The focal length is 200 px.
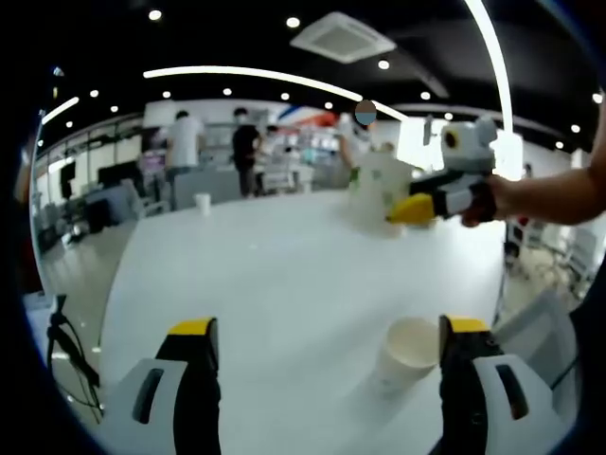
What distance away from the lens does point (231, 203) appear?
1.03 meters

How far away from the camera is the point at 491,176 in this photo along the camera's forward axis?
19.2 cm

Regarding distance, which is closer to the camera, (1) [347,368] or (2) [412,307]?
(1) [347,368]

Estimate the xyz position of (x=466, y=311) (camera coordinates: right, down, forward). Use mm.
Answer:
(327, 178, 354)

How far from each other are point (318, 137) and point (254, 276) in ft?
16.58

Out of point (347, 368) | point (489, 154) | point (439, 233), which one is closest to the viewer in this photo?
point (489, 154)

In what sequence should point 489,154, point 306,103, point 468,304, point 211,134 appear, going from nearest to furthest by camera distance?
point 489,154 < point 468,304 < point 211,134 < point 306,103

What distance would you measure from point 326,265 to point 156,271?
0.47 metres

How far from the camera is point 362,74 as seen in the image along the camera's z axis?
10.350 ft

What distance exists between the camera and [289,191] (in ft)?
10.24

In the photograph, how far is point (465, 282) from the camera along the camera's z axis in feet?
1.51

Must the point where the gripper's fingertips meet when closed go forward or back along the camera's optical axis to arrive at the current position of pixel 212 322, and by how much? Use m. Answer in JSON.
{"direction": "back", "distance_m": 0.032}

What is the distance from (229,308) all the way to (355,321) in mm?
240

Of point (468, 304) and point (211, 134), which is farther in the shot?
point (211, 134)

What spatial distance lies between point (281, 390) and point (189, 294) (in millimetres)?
284

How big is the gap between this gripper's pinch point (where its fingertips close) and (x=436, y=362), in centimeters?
14.8

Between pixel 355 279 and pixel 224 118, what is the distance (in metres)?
5.07

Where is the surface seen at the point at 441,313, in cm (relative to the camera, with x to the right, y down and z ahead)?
(25.3, 17.1, 35.7)

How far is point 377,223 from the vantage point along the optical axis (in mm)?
201

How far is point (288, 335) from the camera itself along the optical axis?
304 millimetres

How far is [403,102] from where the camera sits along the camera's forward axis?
13.830ft

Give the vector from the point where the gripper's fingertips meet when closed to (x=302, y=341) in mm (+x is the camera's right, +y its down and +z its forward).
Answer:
(-32, 124, 169)

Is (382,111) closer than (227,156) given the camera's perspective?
No

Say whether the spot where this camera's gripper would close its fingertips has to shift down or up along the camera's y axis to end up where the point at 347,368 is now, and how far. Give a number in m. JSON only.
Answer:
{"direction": "down", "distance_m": 0.148}

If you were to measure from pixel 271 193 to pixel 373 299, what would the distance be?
2.86m

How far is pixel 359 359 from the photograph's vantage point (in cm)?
26.4

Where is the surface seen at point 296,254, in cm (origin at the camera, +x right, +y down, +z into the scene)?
(-7.6, 5.9, 56.4)
